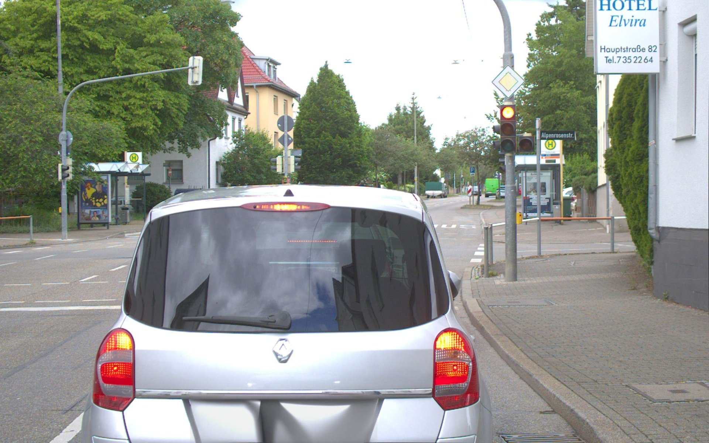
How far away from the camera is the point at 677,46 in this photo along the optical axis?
1604 centimetres

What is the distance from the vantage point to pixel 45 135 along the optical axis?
4858 cm

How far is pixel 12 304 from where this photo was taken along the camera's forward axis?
18.2 meters

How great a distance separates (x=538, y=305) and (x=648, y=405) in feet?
25.8

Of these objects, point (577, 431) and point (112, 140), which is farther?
point (112, 140)

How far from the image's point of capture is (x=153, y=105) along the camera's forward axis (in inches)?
2429

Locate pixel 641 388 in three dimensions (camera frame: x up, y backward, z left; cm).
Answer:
(-125, -933, -213)

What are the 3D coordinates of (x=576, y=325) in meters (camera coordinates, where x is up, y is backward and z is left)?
(-1.17, -13.74, -2.44)

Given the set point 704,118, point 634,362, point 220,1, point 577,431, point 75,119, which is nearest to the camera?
point 577,431

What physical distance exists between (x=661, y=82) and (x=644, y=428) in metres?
9.94

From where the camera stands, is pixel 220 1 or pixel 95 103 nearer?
pixel 95 103

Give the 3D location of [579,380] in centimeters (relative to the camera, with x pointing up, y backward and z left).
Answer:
(-126, -983, -177)

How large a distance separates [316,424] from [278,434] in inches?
5.7

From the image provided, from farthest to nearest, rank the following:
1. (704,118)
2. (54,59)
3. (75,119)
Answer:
(54,59) > (75,119) > (704,118)

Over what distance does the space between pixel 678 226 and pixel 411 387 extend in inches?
466

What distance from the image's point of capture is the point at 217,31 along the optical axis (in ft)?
231

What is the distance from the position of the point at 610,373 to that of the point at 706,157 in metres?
5.47

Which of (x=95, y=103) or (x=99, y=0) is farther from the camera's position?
(x=99, y=0)

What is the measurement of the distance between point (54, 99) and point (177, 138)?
652 inches

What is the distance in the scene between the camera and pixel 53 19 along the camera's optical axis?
6206 centimetres

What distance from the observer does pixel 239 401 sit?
15.6 ft

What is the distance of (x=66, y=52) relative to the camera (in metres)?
61.7

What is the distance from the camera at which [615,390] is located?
9313 millimetres
